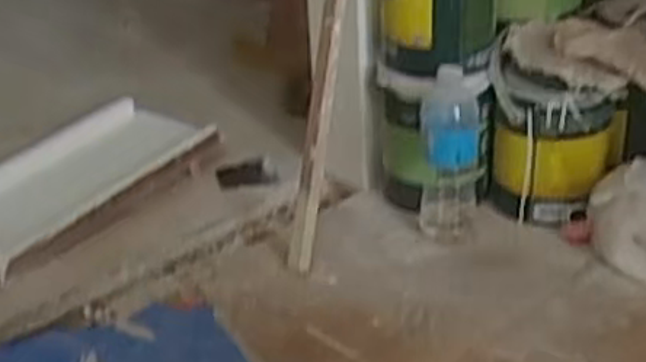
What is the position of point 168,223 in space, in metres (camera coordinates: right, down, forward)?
(-0.235, 0.064, 1.404)

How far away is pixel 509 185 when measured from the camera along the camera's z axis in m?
1.343

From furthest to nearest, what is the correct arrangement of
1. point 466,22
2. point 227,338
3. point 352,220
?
point 352,220
point 466,22
point 227,338

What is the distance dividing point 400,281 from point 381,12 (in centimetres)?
36.7

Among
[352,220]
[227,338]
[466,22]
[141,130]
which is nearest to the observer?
[227,338]

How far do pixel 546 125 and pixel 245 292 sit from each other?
46.2 cm

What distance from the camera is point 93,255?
130.8 centimetres

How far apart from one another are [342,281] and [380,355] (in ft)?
0.563

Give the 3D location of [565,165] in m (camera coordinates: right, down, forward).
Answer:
(0.335, -0.022, 1.310)

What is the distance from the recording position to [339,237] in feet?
4.427

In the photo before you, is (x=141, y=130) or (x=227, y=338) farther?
(x=141, y=130)

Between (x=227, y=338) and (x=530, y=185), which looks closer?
(x=227, y=338)

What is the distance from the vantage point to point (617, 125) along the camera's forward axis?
1292 millimetres

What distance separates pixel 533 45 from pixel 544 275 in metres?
0.310

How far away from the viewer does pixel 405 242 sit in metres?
1.313

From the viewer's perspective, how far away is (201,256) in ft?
4.506

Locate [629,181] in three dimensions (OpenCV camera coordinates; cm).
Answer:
(39.1, 0.0, 121.2)

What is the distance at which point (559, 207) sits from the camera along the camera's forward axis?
1.341 meters

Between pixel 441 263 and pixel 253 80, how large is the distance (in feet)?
2.604

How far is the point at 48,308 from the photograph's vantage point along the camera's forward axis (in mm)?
1260

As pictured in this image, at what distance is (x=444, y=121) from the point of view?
1.252 m

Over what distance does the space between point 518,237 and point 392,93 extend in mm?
267
